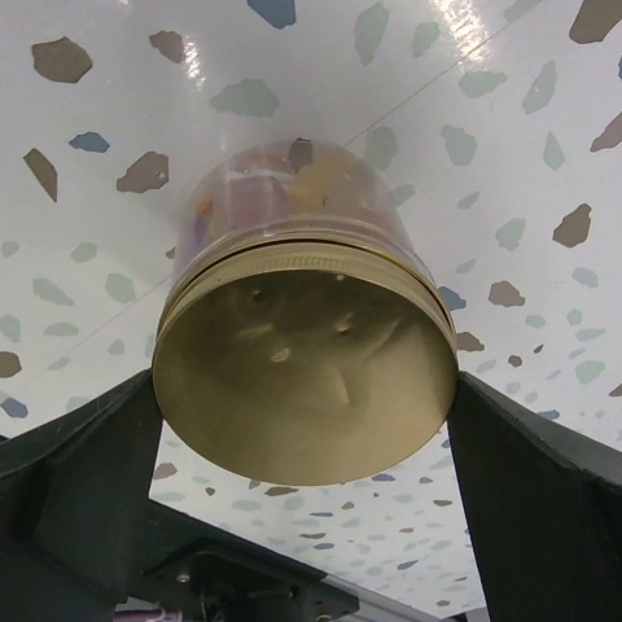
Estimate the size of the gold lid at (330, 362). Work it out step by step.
Actual span ≈ 7.6 cm
Edges: (153, 362), (456, 362)
Span in pixels = 456 − 153 = 303 px
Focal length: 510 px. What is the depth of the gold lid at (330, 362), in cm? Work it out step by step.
Depth = focal length × actual span / span in pixels = 510 × 7.6 / 303 = 12.8 cm
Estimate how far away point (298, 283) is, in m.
0.119
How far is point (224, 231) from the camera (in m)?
0.135
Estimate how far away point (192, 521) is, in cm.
34.0
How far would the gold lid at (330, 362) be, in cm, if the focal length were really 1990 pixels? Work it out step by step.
Depth = focal length × actual span / span in pixels = 1990 × 7.6 / 303 = 49.9 cm
